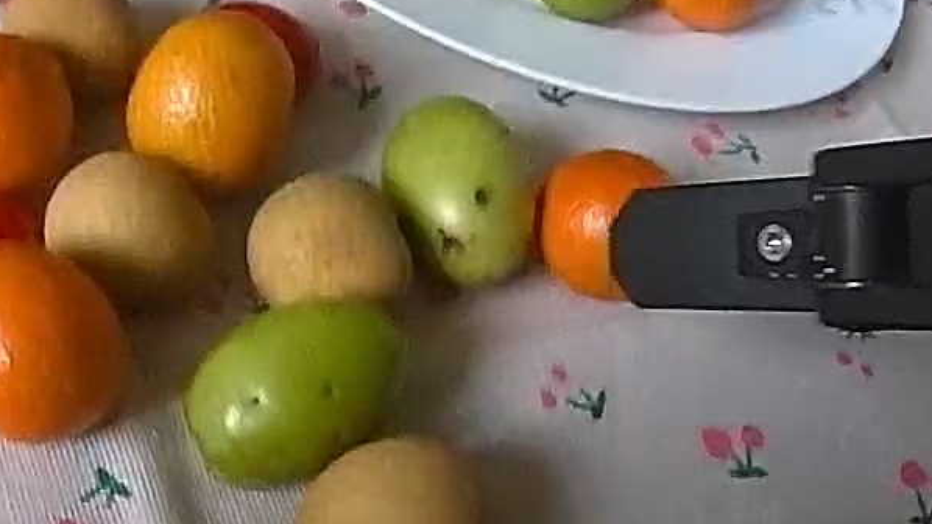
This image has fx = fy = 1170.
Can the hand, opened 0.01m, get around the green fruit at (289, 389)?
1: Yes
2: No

2

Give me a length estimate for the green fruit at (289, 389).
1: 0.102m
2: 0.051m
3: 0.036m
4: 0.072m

3

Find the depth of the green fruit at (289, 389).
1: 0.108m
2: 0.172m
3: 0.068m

2

